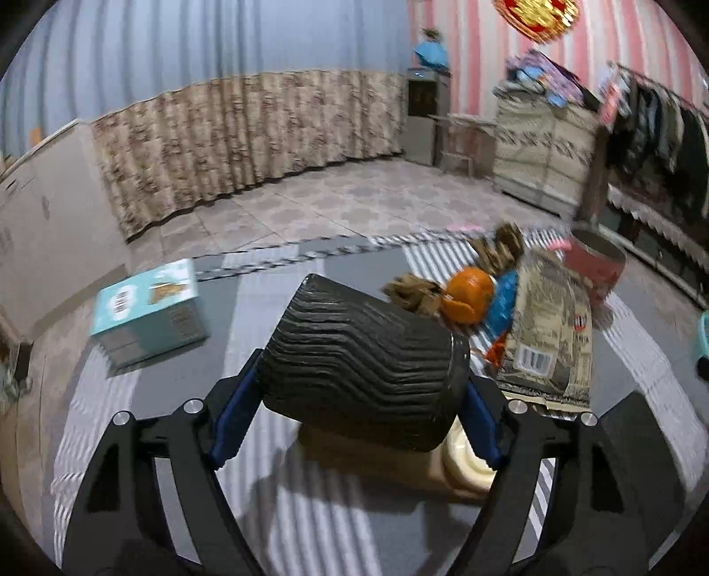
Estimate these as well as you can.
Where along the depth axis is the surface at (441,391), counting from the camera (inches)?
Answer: ~3.4 inches
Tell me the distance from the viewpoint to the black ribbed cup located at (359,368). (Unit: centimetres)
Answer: ~8.8 centimetres
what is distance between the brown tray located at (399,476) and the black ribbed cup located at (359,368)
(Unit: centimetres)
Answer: ~9.0 centimetres
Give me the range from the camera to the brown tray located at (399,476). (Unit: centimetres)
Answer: ~12.3 centimetres
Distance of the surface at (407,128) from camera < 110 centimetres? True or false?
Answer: false
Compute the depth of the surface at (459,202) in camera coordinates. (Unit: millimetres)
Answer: ~1732 millimetres
